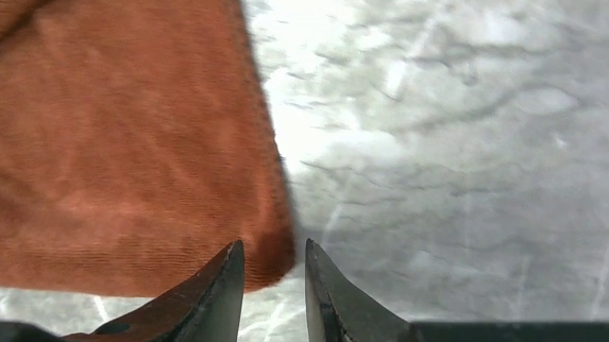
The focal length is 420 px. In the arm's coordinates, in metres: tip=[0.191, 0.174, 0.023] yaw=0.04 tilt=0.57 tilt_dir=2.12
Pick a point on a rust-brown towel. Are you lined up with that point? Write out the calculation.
Rust-brown towel: at (107, 150)
Where the gripper would land: (283, 239)
Error right in the image ≈ -0.073 m
Error up in the image ≈ 0.030 m
Image right, in the arm's axes = (cos(yaw), sin(yaw)) = (cos(0.04), sin(0.04)) = (0.999, 0.040)
Image up, in the arm's axes = (-sin(yaw), cos(yaw)) = (-0.040, 0.999)
Move = error right · image right + error up · image up = -0.073 · (0.999, 0.040) + 0.030 · (-0.040, 0.999) = (-0.074, 0.027) m
Goal = tip + move = (0.191, 0.174) + (-0.074, 0.027) = (0.117, 0.201) m
Length of the move = √((-0.074)² + 0.027²) = 0.079 m
Lined up (within 0.02 m)? 0.079 ≥ 0.02, so no
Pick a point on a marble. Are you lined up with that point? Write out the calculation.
Marble: at (441, 82)
Where the gripper would land: (283, 239)
Error right in the image ≈ 0.049 m
Error up in the image ≈ 0.059 m
Image right, in the arm's axes = (cos(yaw), sin(yaw)) = (cos(0.04), sin(0.04)) = (0.999, 0.040)
Image up, in the arm's axes = (-sin(yaw), cos(yaw)) = (-0.040, 0.999)
Move = error right · image right + error up · image up = 0.049 · (0.999, 0.040) + 0.059 · (-0.040, 0.999) = (0.047, 0.061) m
Goal = tip + move = (0.191, 0.174) + (0.047, 0.061) = (0.238, 0.235) m
Length of the move = √(0.047² + 0.061²) = 0.077 m
Lined up (within 0.02 m)? 0.077 ≥ 0.02, so no
